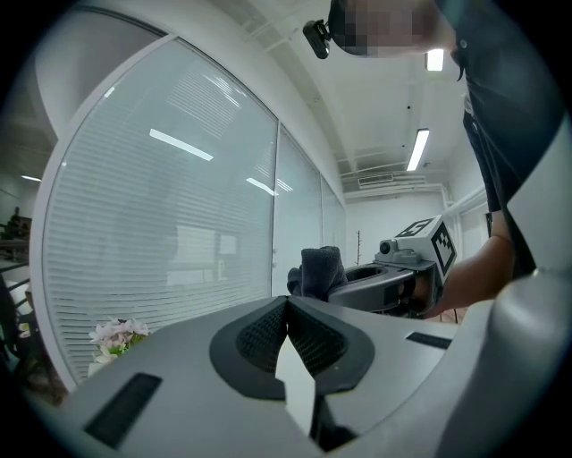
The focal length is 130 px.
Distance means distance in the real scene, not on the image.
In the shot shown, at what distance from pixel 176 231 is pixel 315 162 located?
1742mm

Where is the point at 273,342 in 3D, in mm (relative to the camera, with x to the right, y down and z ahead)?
(-9, 80, 79)

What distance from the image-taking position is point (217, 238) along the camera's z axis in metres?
0.57

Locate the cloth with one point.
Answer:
[321,270]

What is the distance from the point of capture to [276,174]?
956 mm

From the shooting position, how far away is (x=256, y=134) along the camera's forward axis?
802 mm

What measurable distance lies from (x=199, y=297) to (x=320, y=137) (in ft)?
8.60

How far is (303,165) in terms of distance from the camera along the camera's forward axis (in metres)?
1.41

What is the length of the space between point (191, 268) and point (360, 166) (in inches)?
146.50

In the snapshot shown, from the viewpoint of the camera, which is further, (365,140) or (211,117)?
(365,140)

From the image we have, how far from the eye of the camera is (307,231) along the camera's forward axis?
52.20 inches

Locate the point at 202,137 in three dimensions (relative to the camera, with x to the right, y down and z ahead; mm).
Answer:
(-396, -436, 506)

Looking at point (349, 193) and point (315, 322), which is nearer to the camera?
point (315, 322)

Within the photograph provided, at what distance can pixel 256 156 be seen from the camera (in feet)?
2.63

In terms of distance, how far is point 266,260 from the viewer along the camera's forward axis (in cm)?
81.7

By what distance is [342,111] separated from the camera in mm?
1706

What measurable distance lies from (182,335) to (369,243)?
3.43 m

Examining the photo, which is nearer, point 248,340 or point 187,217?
point 248,340
